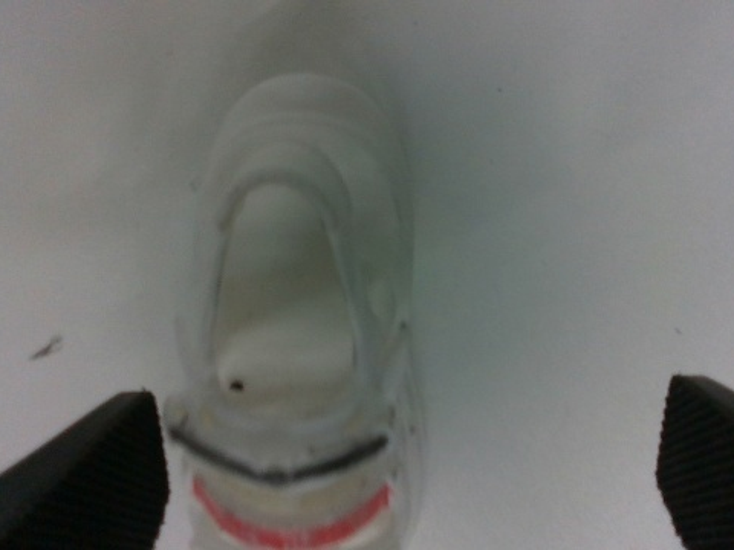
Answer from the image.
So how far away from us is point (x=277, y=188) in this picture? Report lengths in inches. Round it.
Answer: Looks like 6 inches.
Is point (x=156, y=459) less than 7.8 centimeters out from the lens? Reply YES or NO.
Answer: NO
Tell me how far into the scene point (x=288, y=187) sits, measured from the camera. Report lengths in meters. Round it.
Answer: 0.15 meters from the camera.
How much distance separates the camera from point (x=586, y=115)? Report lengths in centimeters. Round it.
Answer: Depth: 15 centimeters.
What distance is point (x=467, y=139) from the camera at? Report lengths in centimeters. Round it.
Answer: It's roughly 15 centimeters from the lens.
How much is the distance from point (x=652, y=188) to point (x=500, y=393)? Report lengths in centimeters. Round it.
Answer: 6 centimeters or so.
